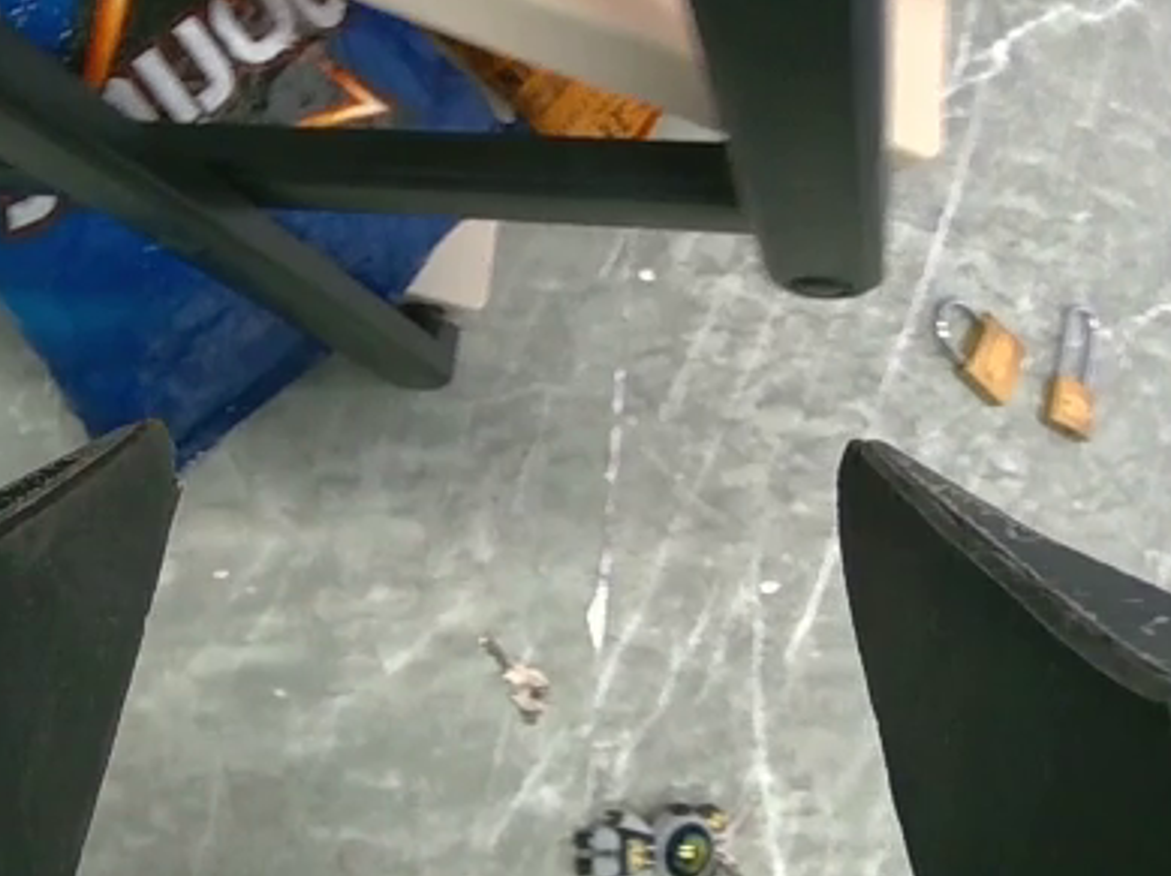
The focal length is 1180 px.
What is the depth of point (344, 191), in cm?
26.8
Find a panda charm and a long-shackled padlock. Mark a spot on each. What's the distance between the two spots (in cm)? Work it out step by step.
Panda charm: at (678, 844), depth ≈ 45.9 cm
Long-shackled padlock: at (985, 353), depth ≈ 58.0 cm
Offset across the image ≈ 25.0 cm
Depth offset = 58.0 - 45.9 = 12.1 cm
Distance = √(offset across the image² + depth offset²) = √(25.0² + 12.1²) = 27.8 cm
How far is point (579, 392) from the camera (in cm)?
46.7
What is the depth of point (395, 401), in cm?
42.5
